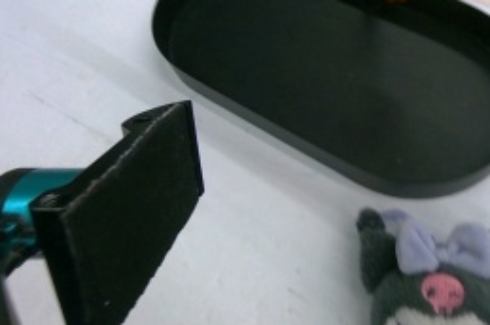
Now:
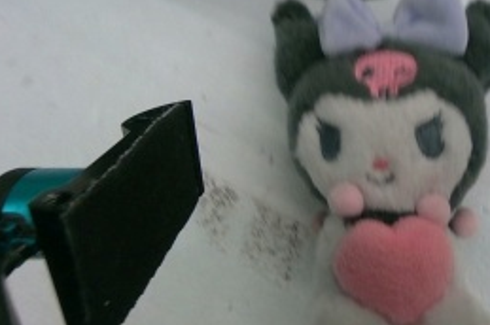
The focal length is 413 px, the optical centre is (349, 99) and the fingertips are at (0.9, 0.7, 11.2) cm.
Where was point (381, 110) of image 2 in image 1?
[441, 324]
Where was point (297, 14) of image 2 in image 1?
[376, 224]
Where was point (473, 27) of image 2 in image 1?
out of view
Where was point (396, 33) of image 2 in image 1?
[448, 259]
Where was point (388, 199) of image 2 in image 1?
out of view
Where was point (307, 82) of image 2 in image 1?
[388, 290]
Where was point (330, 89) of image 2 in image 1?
[406, 304]
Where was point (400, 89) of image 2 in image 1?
[453, 310]
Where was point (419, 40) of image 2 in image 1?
[463, 266]
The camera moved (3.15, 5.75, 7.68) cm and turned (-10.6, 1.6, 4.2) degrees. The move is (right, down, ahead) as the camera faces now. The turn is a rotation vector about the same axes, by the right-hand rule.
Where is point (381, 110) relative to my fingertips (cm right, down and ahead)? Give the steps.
In image 1: (441, 324)
Lens distortion: small
Without the rotation = (441, 324) rotated by (10.6, -1.6, -4.2) degrees = (435, 226)
Disparity in y = 226 - 110 = 116 px
Pixels from centre = 226 - 99 = 127 px
Depth = (focal length · move down - pixels from centre · move ahead) / disparity = (413 · 5.75 - 127 · 7.68) / 116 = (2374.75 - 975.36) / 116 = 1399.39 / 116 = 12.1 cm
Right of the camera = (x - centre x) · depth / focal length = (381 - 349) · 12.1 / 413 = 0.9 cm
Down from the camera = (y - centre y) · depth / focal length = (110 - 99) · 12.1 / 413 = 0.3 cm
Offset = (right, down, depth) - fingertips = (0.9, 0.3, 12.1) - (0.9, 0.7, 11.2) = (0.0, -0.4, 0.9) cm
Between the fingers? maybe
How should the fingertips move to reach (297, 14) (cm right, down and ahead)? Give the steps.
In image 1: (376, 224)
Lens distortion: small
Without the rotation = (376, 224) rotated by (10.6, -1.6, -4.2) degrees = (370, 142)
Disparity in y = 142 - 14 = 128 px
Pixels from centre = 142 - 99 = 43 px
Depth = (focal length · move down - pixels from centre · move ahead) / disparity = (413 · 5.75 - 43 · 7.68) / 128 = (2374.75 - 330.24) / 128 = 2044.51 / 128 = 16.0 cm
Right of the camera = (x - centre x) · depth / focal length = (297 - 349) · 16.0 / 413 = -2.0 cm
Down from the camera = (y - centre y) · depth / focal length = (14 - 99) · 16.0 / 413 = -3.3 cm
Offset = (right, down, depth) - fingertips = (-2.0, -3.3, 16.0) - (0.9, 0.7, 11.2) = (-2.9, -4.0, 4.8) cm
Between the fingers? no
